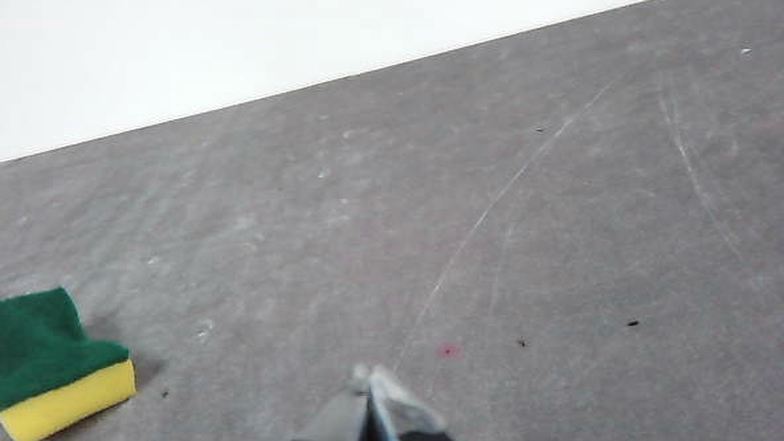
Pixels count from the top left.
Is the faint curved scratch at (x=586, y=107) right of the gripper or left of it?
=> Right for the faint curved scratch at (x=586, y=107).
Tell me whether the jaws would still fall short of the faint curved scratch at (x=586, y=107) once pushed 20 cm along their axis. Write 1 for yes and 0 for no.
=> 1
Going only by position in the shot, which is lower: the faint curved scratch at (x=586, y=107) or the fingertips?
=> The fingertips are lower in the shot.
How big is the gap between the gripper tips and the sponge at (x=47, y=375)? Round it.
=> It's 0.25 m.
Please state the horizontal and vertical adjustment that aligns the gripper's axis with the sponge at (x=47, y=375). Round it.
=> Go 0.17 m to the left and 0.09 m down.
